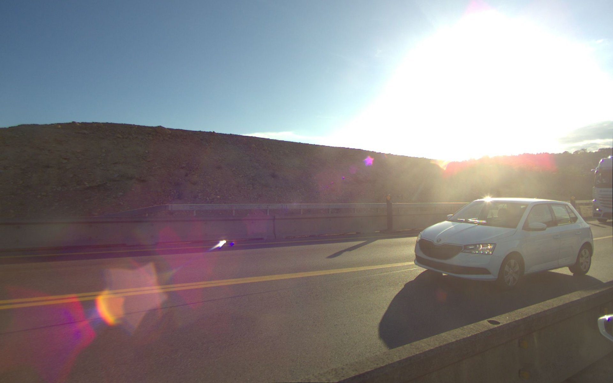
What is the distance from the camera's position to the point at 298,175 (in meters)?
19.1

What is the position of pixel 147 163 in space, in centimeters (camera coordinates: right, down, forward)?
(-785, -142, 1526)

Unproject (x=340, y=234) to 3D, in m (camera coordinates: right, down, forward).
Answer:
(1.17, 1.42, 11.55)

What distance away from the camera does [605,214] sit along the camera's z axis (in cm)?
1902

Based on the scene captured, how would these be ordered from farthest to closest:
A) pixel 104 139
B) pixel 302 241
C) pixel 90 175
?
pixel 104 139 → pixel 90 175 → pixel 302 241

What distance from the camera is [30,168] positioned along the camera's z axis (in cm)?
1275

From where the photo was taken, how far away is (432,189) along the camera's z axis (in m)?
24.7

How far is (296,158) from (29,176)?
1339cm

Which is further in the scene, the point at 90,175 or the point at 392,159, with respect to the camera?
the point at 392,159

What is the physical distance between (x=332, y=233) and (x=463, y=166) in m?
27.8

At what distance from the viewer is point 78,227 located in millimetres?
8385

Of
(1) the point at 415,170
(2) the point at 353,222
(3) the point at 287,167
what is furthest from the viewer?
(1) the point at 415,170

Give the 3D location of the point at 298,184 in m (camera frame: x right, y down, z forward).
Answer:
(-0.63, -0.50, 18.00)

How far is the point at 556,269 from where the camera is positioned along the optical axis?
6.41 metres

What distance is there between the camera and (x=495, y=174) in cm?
3494

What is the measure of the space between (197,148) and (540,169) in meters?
47.4

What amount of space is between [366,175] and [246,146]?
8.70 m

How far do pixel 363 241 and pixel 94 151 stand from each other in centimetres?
1323

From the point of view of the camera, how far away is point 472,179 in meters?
30.7

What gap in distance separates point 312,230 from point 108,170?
32.0 ft

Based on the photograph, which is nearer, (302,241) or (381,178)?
(302,241)

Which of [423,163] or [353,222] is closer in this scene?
[353,222]

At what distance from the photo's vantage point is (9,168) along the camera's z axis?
12.5m
